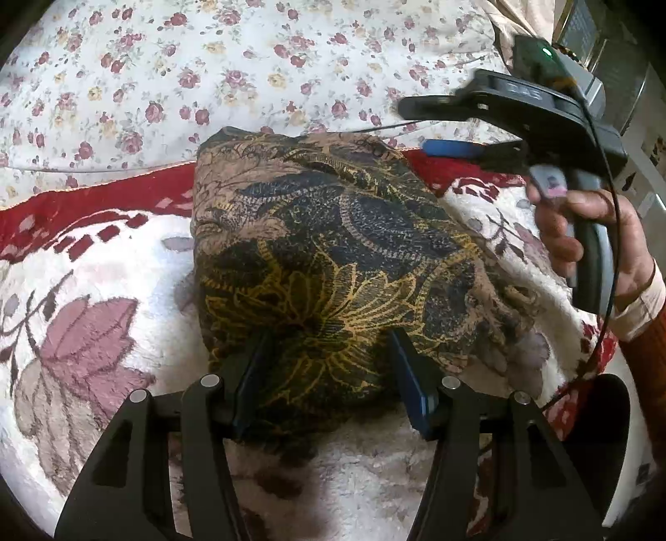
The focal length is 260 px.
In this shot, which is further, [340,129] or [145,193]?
[340,129]

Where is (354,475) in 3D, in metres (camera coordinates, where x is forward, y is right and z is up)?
(0.104, 0.013, -0.106)

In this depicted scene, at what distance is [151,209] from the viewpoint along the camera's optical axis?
0.652 feet

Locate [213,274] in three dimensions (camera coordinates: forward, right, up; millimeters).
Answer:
(104, -51, -1)

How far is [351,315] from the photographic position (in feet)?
0.37

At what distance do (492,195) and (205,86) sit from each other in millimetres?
477

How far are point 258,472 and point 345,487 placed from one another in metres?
0.04

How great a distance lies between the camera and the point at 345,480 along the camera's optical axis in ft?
0.33

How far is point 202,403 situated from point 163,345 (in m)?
0.08

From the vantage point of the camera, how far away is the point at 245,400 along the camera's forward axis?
7.4 cm

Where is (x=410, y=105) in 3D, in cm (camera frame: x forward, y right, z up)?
(14.3, 5.5, 11.5)

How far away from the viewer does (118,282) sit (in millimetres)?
138

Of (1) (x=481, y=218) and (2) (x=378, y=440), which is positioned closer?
(2) (x=378, y=440)

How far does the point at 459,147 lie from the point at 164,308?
27.1cm

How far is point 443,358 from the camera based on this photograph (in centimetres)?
12.3

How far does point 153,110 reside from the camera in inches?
8.46

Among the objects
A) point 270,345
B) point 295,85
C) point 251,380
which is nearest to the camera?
point 251,380

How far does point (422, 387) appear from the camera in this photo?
0.07 metres

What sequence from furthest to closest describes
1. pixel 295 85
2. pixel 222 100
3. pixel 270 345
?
pixel 295 85 > pixel 222 100 > pixel 270 345

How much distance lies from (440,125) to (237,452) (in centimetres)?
56.5

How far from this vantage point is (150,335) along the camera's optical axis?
12.1cm

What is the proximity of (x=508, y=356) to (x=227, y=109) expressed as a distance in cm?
41.6

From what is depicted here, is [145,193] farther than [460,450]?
Yes
